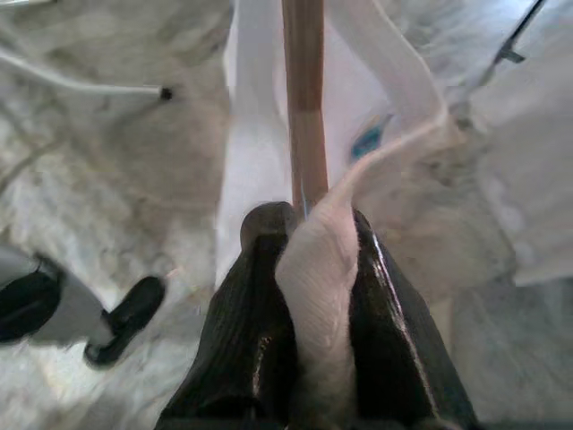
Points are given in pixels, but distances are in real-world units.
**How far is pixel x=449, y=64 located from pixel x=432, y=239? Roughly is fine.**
Approximately 49cm.

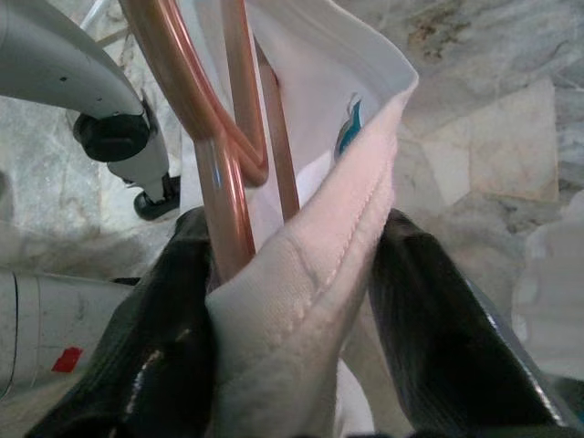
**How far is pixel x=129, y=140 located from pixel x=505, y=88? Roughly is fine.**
Approximately 87cm.

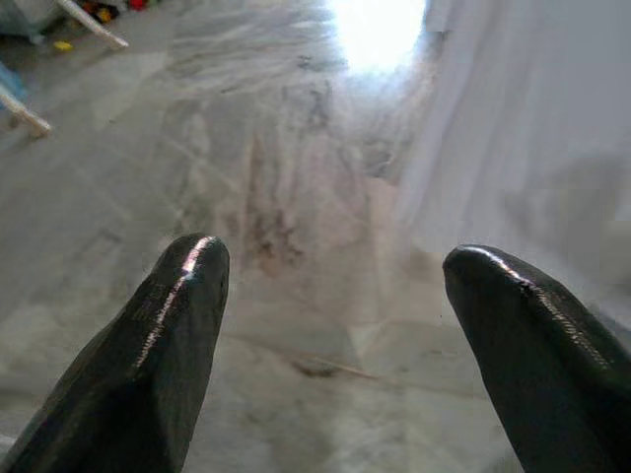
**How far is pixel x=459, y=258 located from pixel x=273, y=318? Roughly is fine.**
Approximately 75cm.

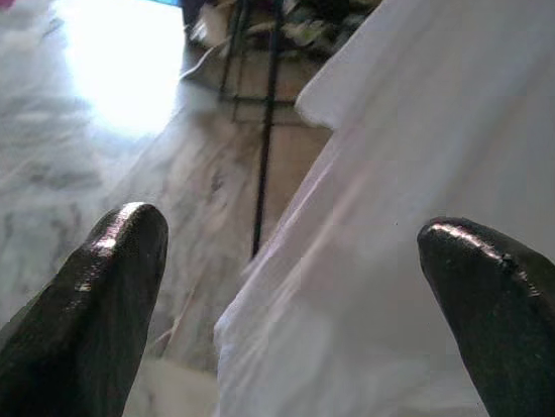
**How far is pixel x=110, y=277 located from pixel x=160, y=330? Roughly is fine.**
Approximately 81cm.

